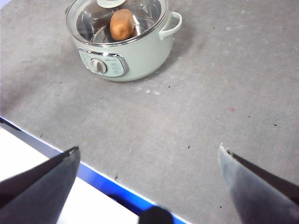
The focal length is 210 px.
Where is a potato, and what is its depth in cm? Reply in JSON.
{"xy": [121, 24], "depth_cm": 51.5}
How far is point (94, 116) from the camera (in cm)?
51.1
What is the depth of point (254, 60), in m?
0.527
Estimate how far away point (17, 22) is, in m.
0.742
